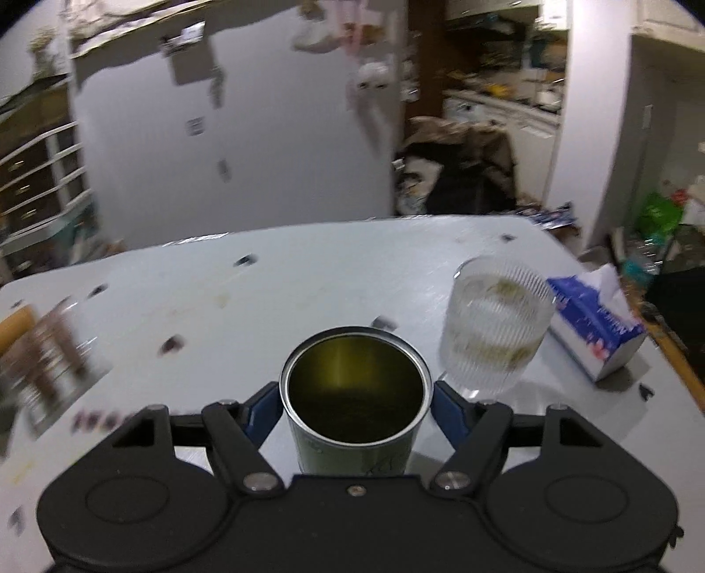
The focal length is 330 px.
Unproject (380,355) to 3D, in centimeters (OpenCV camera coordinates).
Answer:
(0.9, 2.2, 14.7)

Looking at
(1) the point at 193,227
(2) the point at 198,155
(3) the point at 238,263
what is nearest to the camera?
(3) the point at 238,263

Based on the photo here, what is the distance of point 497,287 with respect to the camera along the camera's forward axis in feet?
0.661

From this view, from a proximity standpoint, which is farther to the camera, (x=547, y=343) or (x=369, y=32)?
(x=369, y=32)

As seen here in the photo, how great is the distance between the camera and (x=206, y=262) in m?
0.440

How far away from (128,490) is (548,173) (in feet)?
6.761

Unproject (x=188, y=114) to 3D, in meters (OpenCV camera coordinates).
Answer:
(-0.547, -0.611, 0.813)

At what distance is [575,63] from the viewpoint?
1.054 metres

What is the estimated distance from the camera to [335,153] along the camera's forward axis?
1.004 meters

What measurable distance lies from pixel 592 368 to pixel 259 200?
3.517 feet

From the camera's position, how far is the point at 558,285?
30.8 centimetres

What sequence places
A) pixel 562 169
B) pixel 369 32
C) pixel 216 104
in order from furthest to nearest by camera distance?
1. pixel 562 169
2. pixel 216 104
3. pixel 369 32

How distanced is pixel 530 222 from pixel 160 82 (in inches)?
43.85

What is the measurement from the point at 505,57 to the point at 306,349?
324.8 centimetres

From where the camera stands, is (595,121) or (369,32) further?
(595,121)

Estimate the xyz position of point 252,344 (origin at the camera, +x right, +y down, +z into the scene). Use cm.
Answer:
(-11.0, 3.9, 32.3)

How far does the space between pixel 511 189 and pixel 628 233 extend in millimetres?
835

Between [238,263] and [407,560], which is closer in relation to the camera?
[407,560]

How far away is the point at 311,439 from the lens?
0.364 feet

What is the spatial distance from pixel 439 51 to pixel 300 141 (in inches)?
100.63

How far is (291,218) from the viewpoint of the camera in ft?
3.684

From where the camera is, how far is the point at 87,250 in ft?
2.791

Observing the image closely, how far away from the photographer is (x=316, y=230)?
506 millimetres
